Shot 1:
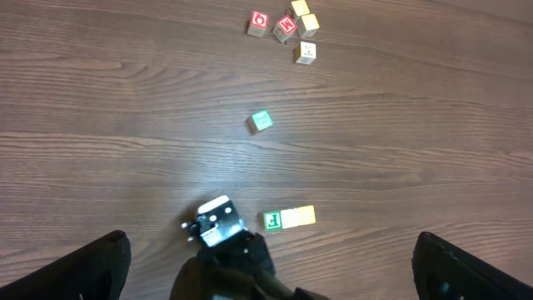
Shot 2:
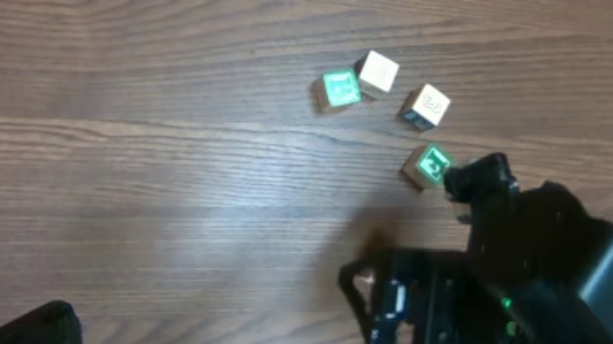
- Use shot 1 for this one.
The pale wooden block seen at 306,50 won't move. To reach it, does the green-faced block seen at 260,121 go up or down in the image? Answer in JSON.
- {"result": "up"}
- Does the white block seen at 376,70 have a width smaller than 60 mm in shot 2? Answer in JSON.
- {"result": true}
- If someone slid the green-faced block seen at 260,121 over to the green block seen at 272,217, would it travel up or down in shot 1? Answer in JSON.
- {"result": "down"}
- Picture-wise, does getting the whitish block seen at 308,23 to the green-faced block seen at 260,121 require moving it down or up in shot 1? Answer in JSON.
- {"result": "down"}
